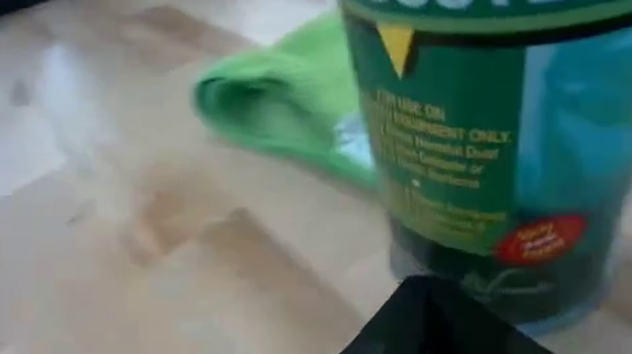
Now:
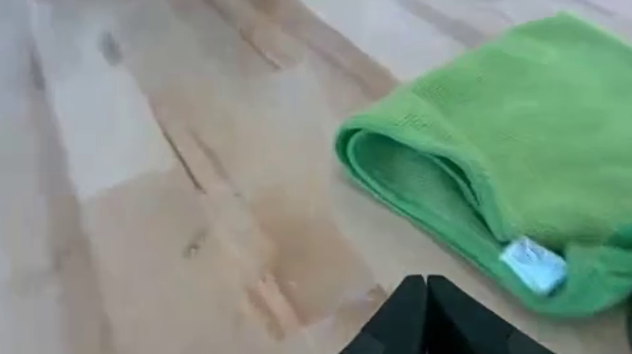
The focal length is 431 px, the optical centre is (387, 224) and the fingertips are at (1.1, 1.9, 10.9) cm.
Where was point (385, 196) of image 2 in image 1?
[248, 138]
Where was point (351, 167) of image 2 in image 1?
[212, 122]
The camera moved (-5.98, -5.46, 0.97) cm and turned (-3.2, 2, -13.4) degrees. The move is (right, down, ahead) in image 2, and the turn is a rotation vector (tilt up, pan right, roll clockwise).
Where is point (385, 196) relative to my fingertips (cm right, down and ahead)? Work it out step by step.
In image 1: (248, 138)
Lens distortion: small
With the camera's turn undone = (248, 138) rotated by (3.2, -2, 13.4) degrees = (256, 79)
Shift in x = 256 - 385 = -129 px
Pixels from centre = 256 - 387 = -131 px
Depth = (focal length × move right - pixels from centre × move ahead) / shift = (431 × (-5.98) - (-131) × 0.97) / (-129) = (-2577.38 - (-127.07)) / (-129) = -2450.31 / (-129) = 19.0 cm
Right of the camera = (x - centre x) × depth / focal length = (385 - 387) × 19.0 / 431 = -0.1 cm
Down from the camera = (y - centre y) × depth / focal length = (196 - 224) × 19.0 / 431 = -1.2 cm
Offset = (right, down, depth) - fingertips = (-0.1, -1.2, 19.0) - (1.1, 1.9, 10.9) = (-1.2, -3.1, 8.1) cm
If I closed now, would that point be between the fingertips? no
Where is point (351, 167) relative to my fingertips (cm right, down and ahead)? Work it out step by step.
In image 1: (212, 122)
Lens distortion: small
With the camera's turn undone = (212, 122) rotated by (3.2, -2, 13.4) degrees = (223, 54)
Shift in x = 223 - 351 = -128 px
Pixels from centre = 223 - 387 = -164 px
Depth = (focal length × move right - pixels from centre × move ahead) / shift = (431 × (-5.98) - (-164) × 0.97) / (-128) = (-2577.38 - (-159.08)) / (-128) = -2418.3 / (-128) = 18.9 cm
Right of the camera = (x - centre x) × depth / focal length = (351 - 387) × 18.9 / 431 = -1.6 cm
Down from the camera = (y - centre y) × depth / focal length = (167 - 224) × 18.9 / 431 = -2.5 cm
Offset = (right, down, depth) - fingertips = (-1.6, -2.5, 18.9) - (1.1, 1.9, 10.9) = (-2.7, -4.4, 8.0) cm
If I closed now, would that point be between the fingertips? no
